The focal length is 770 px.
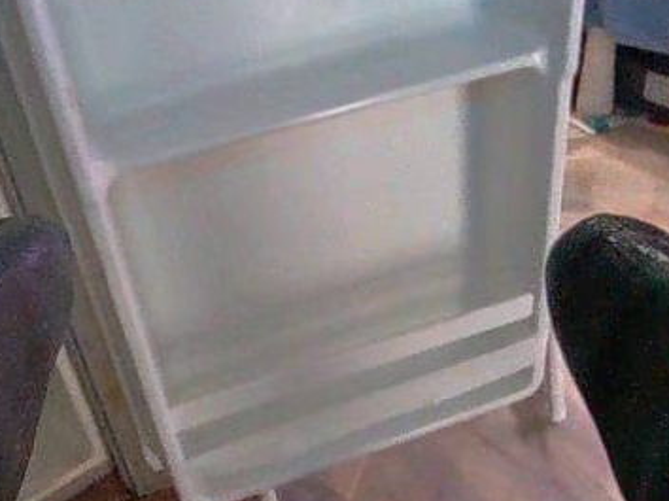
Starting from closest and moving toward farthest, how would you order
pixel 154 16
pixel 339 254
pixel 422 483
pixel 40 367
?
pixel 40 367, pixel 154 16, pixel 339 254, pixel 422 483

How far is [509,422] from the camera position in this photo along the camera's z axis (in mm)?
1052

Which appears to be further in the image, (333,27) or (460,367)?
(460,367)

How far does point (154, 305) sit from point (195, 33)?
22.9cm

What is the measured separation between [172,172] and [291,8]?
5.61 inches

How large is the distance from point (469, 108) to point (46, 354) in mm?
572

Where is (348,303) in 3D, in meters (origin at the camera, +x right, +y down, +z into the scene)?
(0.011, 0.048, 0.701)

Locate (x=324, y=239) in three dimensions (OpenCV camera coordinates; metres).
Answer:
(-0.010, -0.009, 0.657)

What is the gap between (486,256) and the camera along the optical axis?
714 mm

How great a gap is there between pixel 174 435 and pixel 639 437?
0.560m

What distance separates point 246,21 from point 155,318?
0.837ft

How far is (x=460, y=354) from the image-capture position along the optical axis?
26.93 inches

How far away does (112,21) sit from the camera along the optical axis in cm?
47.7

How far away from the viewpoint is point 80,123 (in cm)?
45.7

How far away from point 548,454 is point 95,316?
0.669 metres

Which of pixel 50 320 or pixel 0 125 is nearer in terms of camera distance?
pixel 50 320

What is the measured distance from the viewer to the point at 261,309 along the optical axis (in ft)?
2.205

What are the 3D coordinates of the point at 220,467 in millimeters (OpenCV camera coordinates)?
(-96, 181, 643)

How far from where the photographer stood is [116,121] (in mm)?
499

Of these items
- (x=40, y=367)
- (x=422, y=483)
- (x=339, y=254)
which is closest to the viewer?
(x=40, y=367)

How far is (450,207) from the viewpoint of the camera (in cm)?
69.1

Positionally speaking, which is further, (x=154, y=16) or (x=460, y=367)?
(x=460, y=367)

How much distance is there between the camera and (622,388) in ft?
0.294
